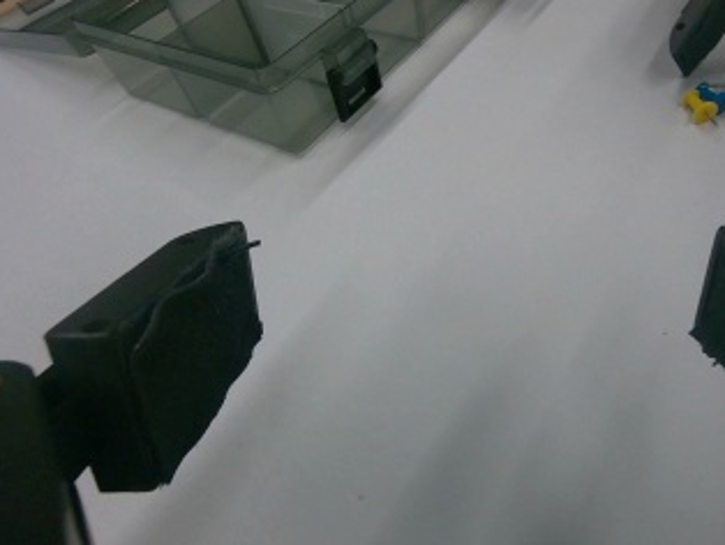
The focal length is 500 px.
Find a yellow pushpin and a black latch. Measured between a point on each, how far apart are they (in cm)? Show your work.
Yellow pushpin: at (705, 109), depth: about 19.5 cm
Black latch: at (349, 65), depth: about 20.2 cm
Gap across the image: about 14.2 cm
Depth gap = 20.2 - 19.5 = 0.7 cm
Straight-line distance = sqrt(gap across the image^2 + depth gap^2) = sqrt(14.2^2 + 0.7^2) = 14.2 cm
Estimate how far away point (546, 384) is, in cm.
14.2
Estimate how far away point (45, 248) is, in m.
0.200
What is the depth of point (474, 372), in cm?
14.6
